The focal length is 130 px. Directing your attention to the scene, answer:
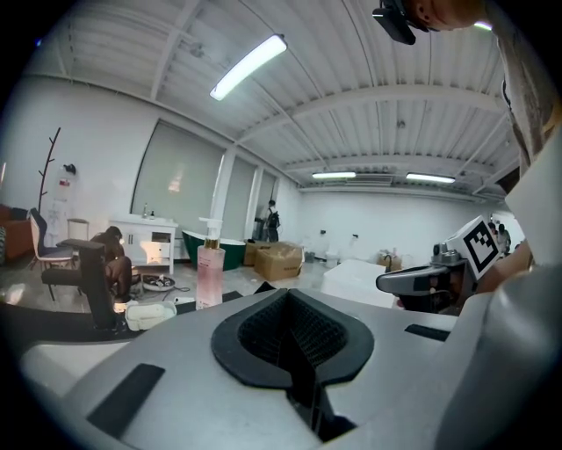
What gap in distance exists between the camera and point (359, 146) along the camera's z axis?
2479mm

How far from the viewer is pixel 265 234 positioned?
3.64 metres

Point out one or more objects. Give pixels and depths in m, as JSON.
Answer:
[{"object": "pink pump bottle", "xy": [208, 274], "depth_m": 0.280}]

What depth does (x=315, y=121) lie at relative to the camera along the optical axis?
2061mm

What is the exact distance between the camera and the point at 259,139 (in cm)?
281.7

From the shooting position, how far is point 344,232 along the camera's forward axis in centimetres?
434.9

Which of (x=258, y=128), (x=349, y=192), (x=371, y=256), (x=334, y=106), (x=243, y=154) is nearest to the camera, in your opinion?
(x=334, y=106)

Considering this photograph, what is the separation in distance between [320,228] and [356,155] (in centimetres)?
276.9

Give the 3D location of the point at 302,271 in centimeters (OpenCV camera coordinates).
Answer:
(38.3, 117.4, 318.3)

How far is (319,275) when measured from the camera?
302.8 centimetres

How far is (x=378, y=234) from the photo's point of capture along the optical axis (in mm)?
3708

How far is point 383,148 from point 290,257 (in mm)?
3044

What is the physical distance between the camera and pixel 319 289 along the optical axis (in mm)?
2229

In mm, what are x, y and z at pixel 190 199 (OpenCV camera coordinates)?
(-1945, -502, 2340)

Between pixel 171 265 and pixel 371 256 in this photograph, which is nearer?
pixel 171 265

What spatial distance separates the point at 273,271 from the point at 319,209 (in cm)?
334.7

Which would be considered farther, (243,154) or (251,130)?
(243,154)

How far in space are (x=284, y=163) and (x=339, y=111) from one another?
8.046ft
